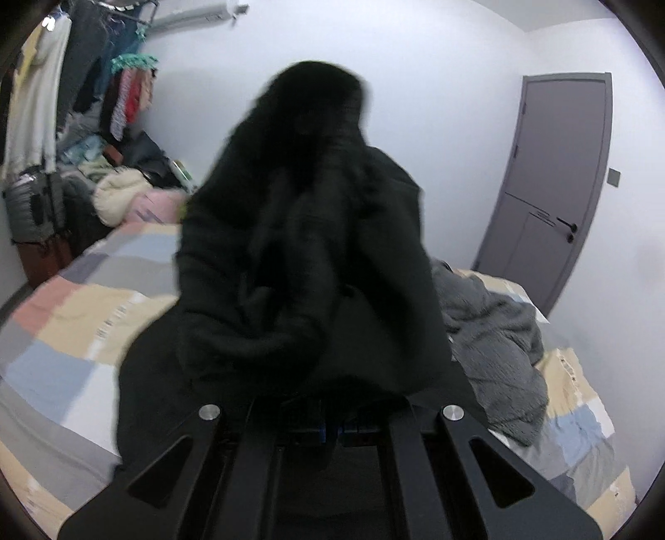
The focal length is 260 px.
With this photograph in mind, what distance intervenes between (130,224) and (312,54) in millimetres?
1443

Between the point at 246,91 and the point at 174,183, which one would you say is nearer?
the point at 246,91

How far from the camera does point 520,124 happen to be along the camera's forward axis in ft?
4.241

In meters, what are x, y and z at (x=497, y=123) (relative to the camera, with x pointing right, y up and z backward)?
(1.245, 1.122, -1.348)

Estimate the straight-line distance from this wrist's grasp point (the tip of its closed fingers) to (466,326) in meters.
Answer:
0.535

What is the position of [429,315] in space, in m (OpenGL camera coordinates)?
(0.033, -0.014, -0.081)

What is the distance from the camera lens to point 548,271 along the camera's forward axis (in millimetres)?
1120

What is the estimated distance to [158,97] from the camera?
1.189m

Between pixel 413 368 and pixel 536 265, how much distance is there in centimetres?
172.0

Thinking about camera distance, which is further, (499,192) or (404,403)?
(499,192)

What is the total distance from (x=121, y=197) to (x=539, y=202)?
263.2 centimetres

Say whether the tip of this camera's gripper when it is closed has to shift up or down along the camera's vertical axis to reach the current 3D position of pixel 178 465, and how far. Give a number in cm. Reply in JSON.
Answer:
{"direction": "down", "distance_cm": 1.9}

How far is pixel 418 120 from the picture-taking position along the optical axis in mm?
1405

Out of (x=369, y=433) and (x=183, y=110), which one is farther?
(x=183, y=110)

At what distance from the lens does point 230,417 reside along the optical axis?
0.236 ft

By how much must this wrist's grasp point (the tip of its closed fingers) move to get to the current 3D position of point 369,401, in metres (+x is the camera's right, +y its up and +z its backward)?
(0.013, -0.008, 0.054)

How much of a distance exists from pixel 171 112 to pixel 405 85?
1.618 m

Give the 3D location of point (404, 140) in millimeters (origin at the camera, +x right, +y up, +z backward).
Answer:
(496, 887, -1480)

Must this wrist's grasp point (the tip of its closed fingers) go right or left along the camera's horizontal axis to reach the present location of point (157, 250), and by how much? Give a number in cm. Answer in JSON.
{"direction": "left", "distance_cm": 53.6}

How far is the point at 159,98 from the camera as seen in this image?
1.195 meters

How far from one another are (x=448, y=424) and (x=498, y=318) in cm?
60.3

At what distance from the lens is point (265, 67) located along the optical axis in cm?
120.3

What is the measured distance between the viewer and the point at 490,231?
5.742 feet

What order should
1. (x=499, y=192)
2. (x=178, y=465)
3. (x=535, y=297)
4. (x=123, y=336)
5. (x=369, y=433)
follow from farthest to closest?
(x=499, y=192) > (x=535, y=297) > (x=123, y=336) > (x=369, y=433) > (x=178, y=465)

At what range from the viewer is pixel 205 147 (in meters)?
1.446

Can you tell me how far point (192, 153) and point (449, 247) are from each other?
6.773 feet

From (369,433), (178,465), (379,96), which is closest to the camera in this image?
(178,465)
